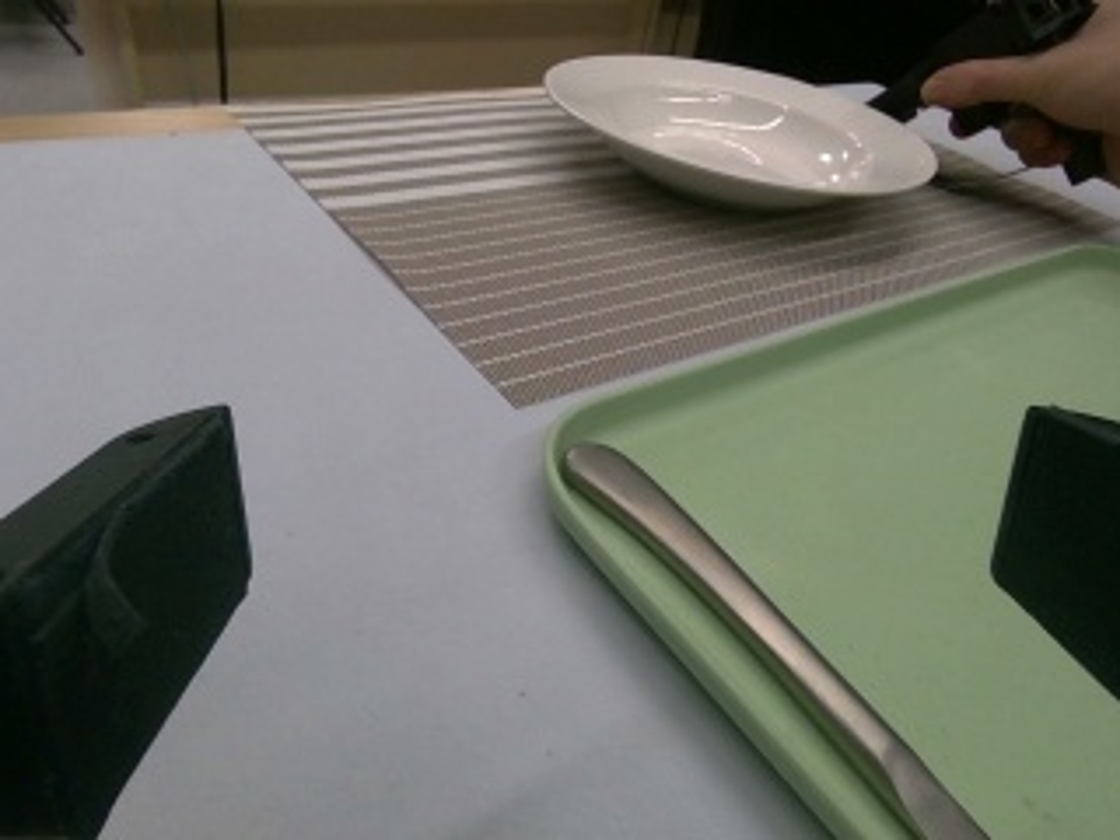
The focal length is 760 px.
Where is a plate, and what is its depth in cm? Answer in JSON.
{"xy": [764, 145], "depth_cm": 46.5}
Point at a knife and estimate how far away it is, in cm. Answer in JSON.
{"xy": [614, 481], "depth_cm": 20.5}
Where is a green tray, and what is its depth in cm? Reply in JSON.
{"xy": [831, 442], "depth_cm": 24.3}
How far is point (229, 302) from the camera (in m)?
0.27
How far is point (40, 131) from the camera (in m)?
0.39
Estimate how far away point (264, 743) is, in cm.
14.8
